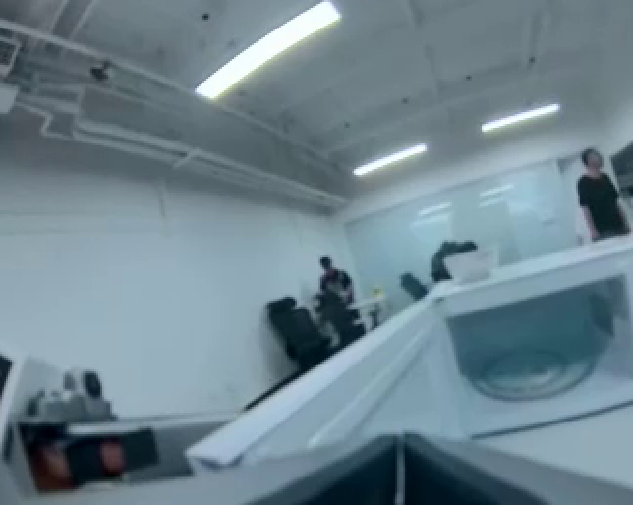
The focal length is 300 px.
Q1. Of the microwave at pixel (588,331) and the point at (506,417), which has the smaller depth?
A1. The point at (506,417).

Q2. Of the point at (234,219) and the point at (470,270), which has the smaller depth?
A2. The point at (470,270).

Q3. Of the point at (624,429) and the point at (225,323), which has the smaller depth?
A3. The point at (624,429).

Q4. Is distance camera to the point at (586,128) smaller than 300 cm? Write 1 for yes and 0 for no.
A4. 0

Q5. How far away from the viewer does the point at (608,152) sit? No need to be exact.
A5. 350 cm.

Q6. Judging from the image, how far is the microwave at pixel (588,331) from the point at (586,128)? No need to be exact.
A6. 582 cm.

